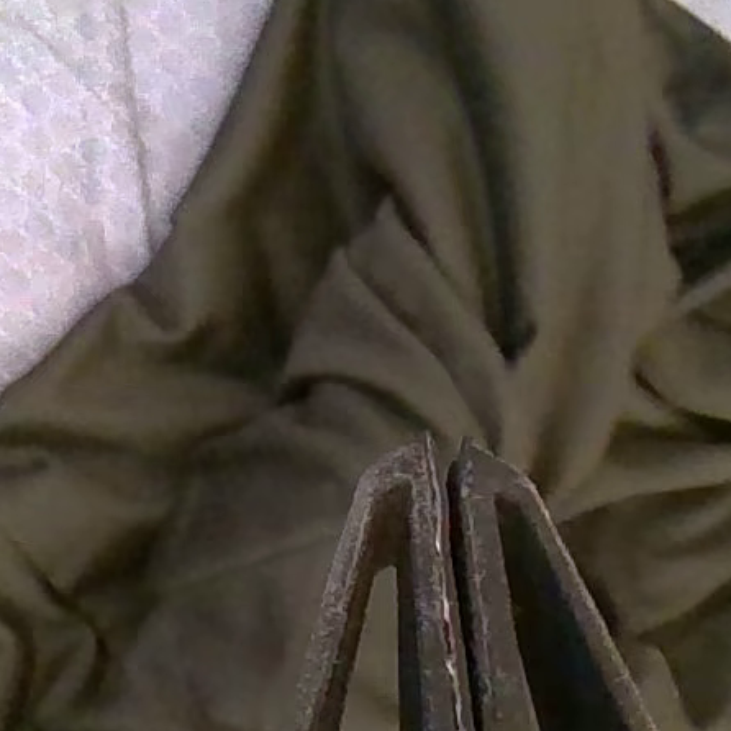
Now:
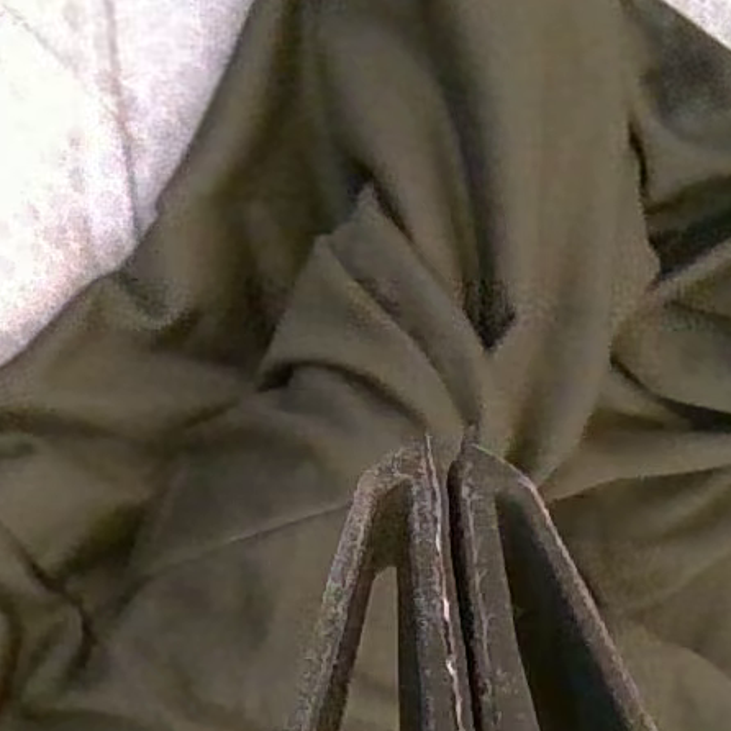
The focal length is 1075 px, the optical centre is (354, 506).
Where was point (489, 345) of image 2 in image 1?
[509, 358]
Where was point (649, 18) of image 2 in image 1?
[671, 26]
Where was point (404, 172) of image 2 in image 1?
[422, 183]
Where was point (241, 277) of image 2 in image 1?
[257, 290]
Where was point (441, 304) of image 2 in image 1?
[461, 316]
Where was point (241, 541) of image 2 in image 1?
[258, 559]
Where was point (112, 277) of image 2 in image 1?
[126, 290]
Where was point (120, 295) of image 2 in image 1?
[134, 309]
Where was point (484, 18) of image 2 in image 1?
[505, 27]
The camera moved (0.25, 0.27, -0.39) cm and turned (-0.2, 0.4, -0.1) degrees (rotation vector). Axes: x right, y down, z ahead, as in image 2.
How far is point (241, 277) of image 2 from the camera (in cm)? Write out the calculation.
In image 1: (257, 290)
Lens distortion: small
Without the rotation = (257, 290) rotated by (0.2, -0.4, 0.1) degrees = (250, 286)
Parallax in x = 250 - 241 = 9 px, too small to triangulate
Depth ≈ 25.1 cm
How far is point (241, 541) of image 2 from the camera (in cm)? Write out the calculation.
In image 1: (258, 559)
Lens distortion: small
Without the rotation = (258, 559) rotated by (0.2, -0.4, 0.1) degrees = (250, 555)
Parallax in y = 555 - 541 = 14 px
Pixels from centre = 555 - 506 = 49 px
Depth = (focal length * move down - pixels from centre * move ahead) / parallax = (1075 * 0.27 - 49 * (-0.39)) / 14 = (290.25 - (-19.11)) / 14 = 309.36 / 14 = 22.1 cm
